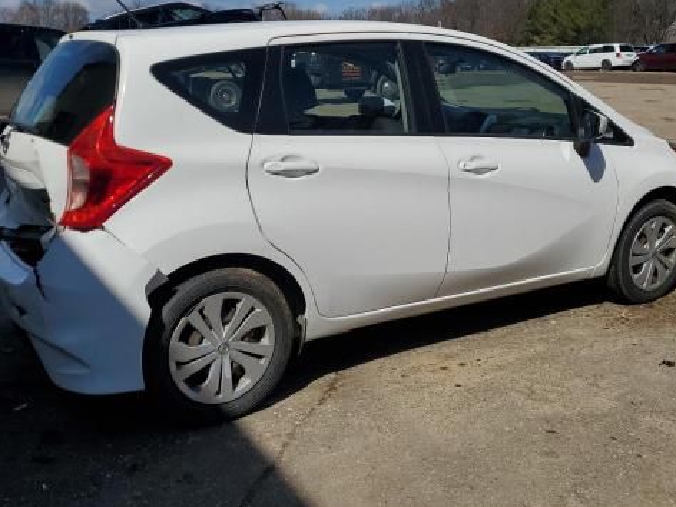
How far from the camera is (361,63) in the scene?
12.7 ft

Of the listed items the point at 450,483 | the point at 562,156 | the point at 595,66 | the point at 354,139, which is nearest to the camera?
the point at 450,483

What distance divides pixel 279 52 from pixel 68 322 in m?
1.52

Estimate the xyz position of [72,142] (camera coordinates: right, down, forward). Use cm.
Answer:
(-111, -46, 325)

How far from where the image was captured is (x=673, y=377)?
402cm

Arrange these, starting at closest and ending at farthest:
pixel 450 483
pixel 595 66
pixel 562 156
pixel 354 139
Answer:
pixel 450 483, pixel 354 139, pixel 562 156, pixel 595 66

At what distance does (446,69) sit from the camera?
4097mm

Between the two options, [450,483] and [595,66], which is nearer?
[450,483]

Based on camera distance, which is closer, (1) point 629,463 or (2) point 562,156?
(1) point 629,463

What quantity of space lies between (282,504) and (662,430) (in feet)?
5.59

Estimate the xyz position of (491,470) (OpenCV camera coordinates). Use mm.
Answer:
(617, 870, 3208)

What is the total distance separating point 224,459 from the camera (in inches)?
131

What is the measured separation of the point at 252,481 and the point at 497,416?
3.91 feet

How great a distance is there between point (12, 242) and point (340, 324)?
1.63 metres

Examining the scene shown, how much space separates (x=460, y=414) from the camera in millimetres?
3667

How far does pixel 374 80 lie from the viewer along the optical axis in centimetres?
387

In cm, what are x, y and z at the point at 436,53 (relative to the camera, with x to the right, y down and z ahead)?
(51, -103, 404)

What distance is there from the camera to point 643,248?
4.94m

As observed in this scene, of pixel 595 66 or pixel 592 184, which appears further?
pixel 595 66

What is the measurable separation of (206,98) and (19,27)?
1006 cm

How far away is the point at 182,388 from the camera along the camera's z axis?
3.44 metres

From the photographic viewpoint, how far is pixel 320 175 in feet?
11.7

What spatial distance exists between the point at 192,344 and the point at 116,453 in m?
0.55
